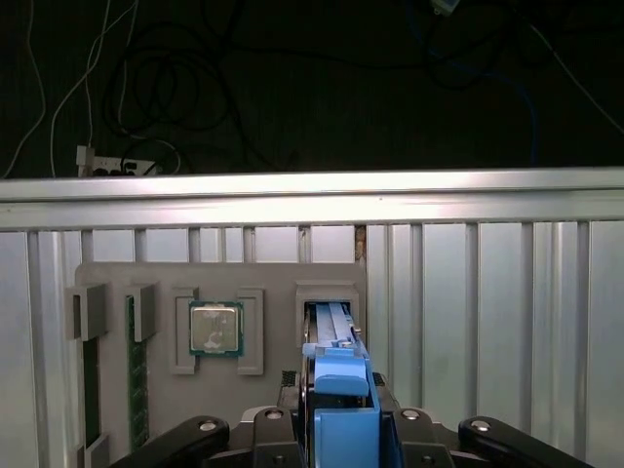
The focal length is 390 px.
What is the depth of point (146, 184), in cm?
27.7
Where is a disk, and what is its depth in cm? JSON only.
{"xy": [331, 322], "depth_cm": 19.5}
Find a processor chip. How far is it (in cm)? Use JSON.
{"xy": [214, 327], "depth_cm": 25.9}
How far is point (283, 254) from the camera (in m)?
0.277
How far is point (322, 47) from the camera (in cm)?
109.7
